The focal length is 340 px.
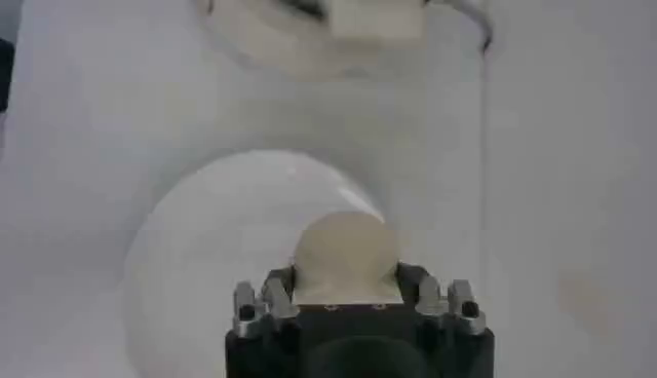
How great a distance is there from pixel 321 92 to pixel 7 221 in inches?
14.21

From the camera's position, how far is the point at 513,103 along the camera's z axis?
21.20 inches

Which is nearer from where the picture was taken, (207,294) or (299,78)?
(207,294)

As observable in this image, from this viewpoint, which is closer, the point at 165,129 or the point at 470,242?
the point at 165,129

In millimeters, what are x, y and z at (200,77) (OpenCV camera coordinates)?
(-153, -136, 392)

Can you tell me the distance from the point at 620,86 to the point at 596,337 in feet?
1.506

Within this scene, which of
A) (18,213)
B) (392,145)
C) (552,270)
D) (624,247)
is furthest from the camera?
(624,247)

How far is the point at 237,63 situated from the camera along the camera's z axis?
40.7 centimetres

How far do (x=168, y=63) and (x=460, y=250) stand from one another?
45.1 cm

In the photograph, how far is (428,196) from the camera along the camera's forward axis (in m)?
0.474

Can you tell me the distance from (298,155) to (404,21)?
7.36 inches

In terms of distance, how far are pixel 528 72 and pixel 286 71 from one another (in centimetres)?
41.3

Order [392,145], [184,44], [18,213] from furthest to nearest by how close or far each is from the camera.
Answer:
[392,145] > [184,44] > [18,213]

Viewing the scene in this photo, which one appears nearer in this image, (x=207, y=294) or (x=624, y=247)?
(x=207, y=294)

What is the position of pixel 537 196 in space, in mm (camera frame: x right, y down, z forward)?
(335, 5, 538)

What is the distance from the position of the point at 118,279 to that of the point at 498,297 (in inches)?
19.58

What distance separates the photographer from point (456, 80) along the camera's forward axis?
20.01 inches

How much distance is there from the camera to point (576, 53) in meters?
0.596

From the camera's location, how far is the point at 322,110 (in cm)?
43.6

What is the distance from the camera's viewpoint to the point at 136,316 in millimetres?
342

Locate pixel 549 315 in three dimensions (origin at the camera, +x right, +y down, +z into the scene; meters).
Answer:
(0.348, 0.194, 0.526)

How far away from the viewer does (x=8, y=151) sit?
0.328m

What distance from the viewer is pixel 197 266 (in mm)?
369
